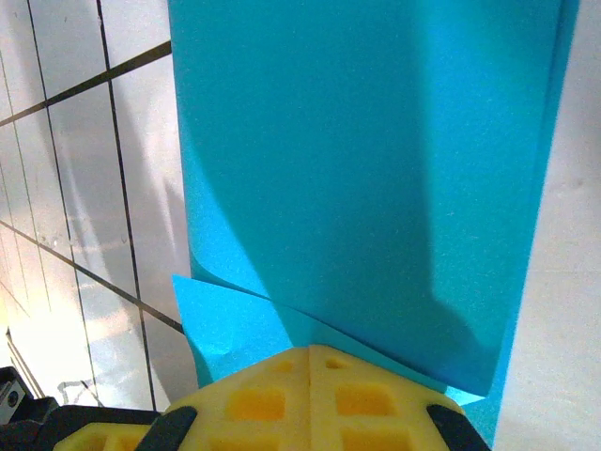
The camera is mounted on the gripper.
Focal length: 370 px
Depth to the spot at pixel [211, 77], please.

99 millimeters

Estimate how far from the lens the sheet @ [329, 188] is.

81 millimeters

From the camera, how far is the spot at pixel [188, 418]?

61 millimeters

What's the distance from my viewpoint to the spot at pixel [527, 209]?

56 millimeters

What's the camera depth reading for the spot at pixel [262, 406]?

72 millimeters

Give me the depth of the spot at pixel [249, 259].

105 millimeters

Quick one: depth of the spot at pixel [173, 225]?

135 millimeters

What's the depth of the spot at pixel [76, 341] in this frame?

273 millimeters

